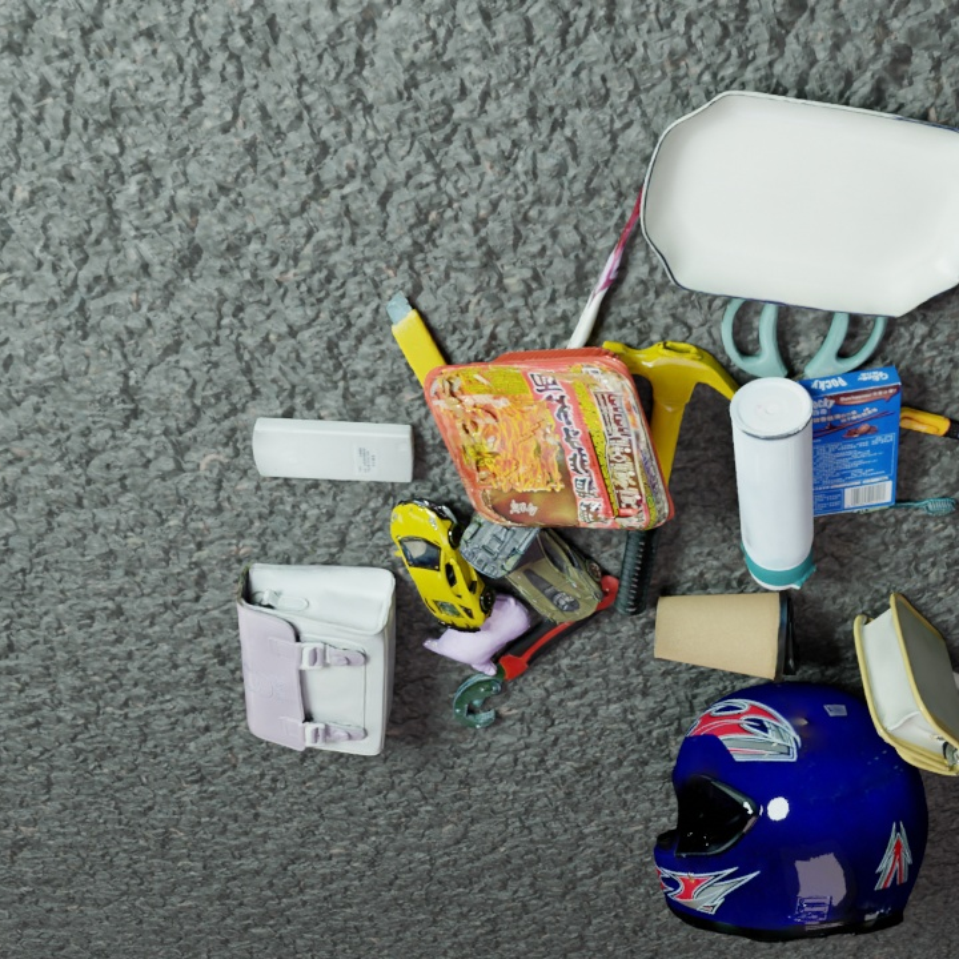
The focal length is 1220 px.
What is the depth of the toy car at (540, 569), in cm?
114.8
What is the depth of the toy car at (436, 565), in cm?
112.9
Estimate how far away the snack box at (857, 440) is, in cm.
106.9
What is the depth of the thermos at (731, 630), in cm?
120.0
